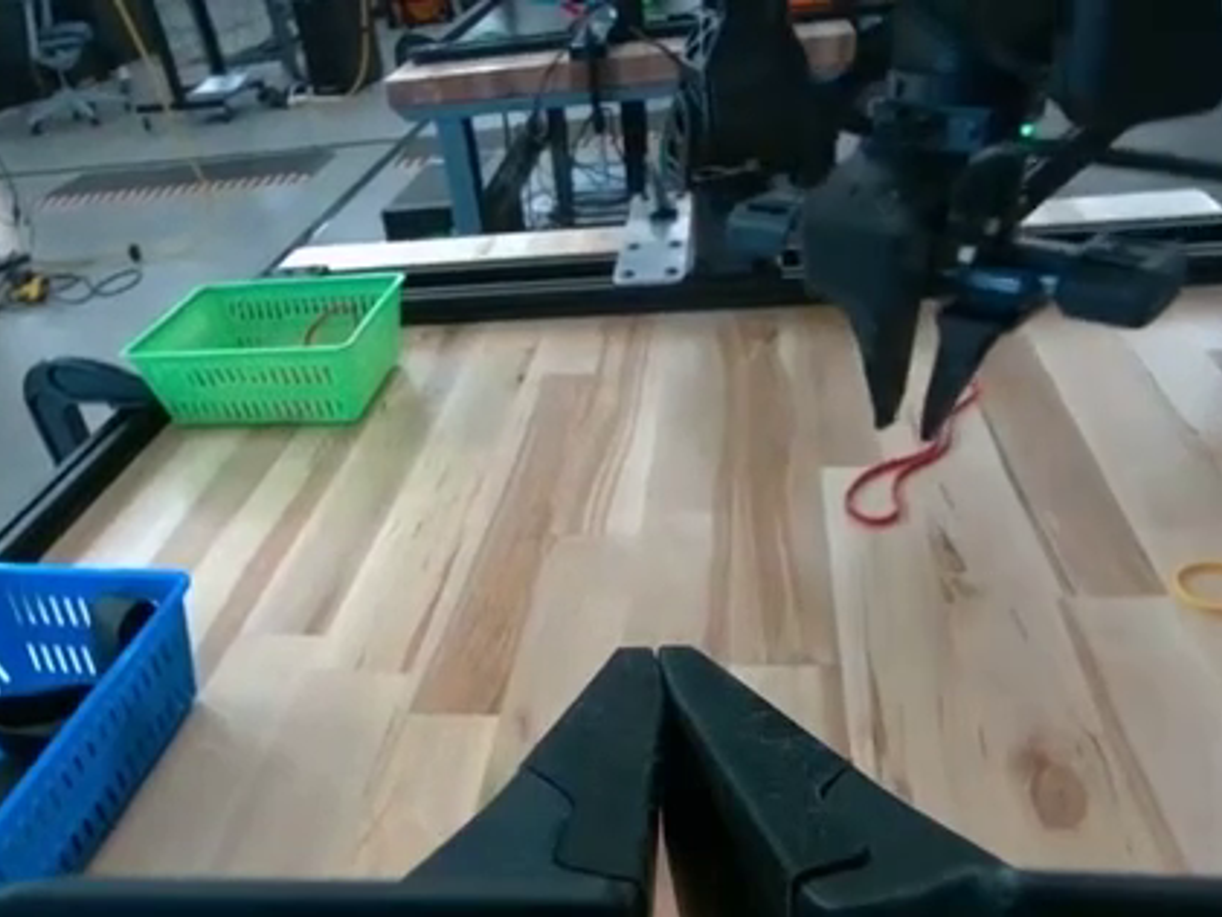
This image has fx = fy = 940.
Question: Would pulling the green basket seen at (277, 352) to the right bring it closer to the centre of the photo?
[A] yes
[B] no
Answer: A

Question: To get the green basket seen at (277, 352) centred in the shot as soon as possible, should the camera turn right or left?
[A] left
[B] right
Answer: A

